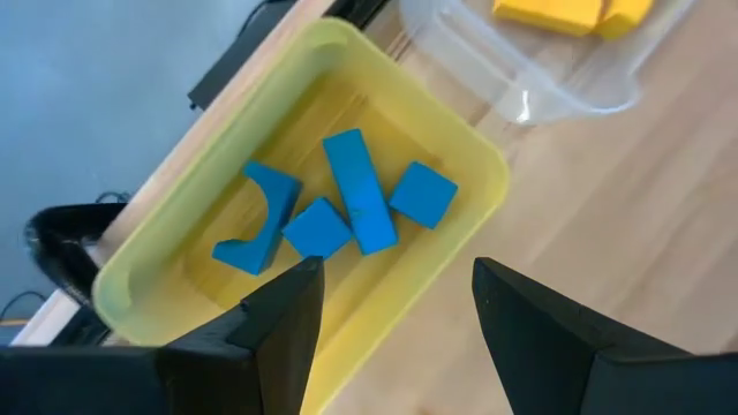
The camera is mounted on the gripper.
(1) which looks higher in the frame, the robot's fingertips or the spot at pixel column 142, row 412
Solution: In the frame, the robot's fingertips appear higher than the spot at pixel column 142, row 412.
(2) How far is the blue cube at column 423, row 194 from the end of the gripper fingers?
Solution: That's about 4.3 in.
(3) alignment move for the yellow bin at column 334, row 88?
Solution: Jog 1.3 in to the left and 1.9 in up.
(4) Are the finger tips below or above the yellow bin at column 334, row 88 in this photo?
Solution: The finger tips appear below the yellow bin at column 334, row 88 in the photo.
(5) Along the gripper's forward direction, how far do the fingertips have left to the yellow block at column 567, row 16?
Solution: 6.0 in.
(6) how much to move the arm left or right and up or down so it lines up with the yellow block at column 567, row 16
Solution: The offset is 4.2 in to the right and 3.5 in up.
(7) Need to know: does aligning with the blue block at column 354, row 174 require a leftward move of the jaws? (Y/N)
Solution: Y
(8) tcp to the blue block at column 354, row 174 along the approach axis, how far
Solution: The blue block at column 354, row 174: 4.8 in.
